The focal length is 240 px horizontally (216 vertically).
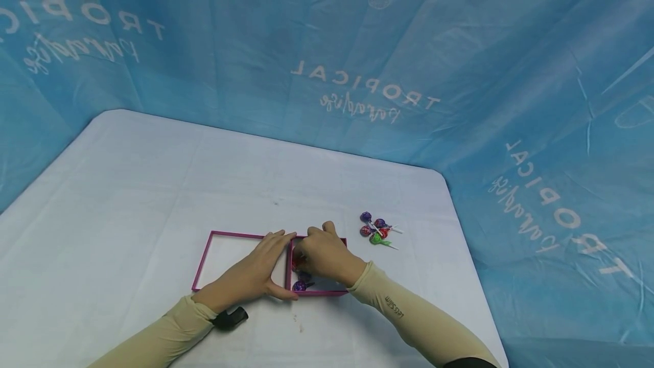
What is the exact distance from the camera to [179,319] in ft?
1.14

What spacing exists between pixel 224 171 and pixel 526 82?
732mm

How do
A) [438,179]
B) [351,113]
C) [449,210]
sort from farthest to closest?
[438,179] → [449,210] → [351,113]

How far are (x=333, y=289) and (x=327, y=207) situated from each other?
214 millimetres

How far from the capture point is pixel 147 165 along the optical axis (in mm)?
566

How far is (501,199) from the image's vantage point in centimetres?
57.8

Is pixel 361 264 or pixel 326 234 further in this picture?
pixel 326 234

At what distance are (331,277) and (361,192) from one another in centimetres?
32.7

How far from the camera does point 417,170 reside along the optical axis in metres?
0.81

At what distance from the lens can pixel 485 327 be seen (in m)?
0.54

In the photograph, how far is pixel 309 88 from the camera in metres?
0.59

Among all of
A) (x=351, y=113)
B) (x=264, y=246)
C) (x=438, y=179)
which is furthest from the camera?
(x=438, y=179)

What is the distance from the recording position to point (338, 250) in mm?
421

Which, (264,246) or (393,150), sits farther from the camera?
(393,150)

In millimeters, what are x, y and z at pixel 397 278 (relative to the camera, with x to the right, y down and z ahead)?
(167, 245, 559)

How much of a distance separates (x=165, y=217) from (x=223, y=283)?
8.81 inches

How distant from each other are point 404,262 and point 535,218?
29.5cm

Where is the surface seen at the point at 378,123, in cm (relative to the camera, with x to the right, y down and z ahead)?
(14.7, -18.5, 67.0)

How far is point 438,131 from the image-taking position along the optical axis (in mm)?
701

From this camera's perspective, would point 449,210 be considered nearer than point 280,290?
No

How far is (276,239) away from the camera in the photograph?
1.501ft

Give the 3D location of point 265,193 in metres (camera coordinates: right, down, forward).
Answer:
(-0.148, 0.029, 0.594)

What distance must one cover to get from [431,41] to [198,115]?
1.970 feet
